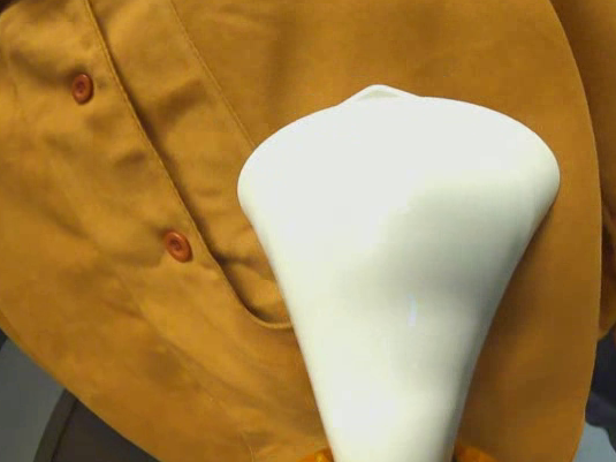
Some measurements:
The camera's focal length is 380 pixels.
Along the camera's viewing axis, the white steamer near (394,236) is 3.9 inches out.
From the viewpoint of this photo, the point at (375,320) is 3.8 inches away.
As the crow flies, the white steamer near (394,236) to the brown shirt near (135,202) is 4.4 inches.
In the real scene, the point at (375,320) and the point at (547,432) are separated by 6.4 inches, point to point.
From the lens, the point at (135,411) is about 8.5 inches away.
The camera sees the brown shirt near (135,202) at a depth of 5.9 inches.
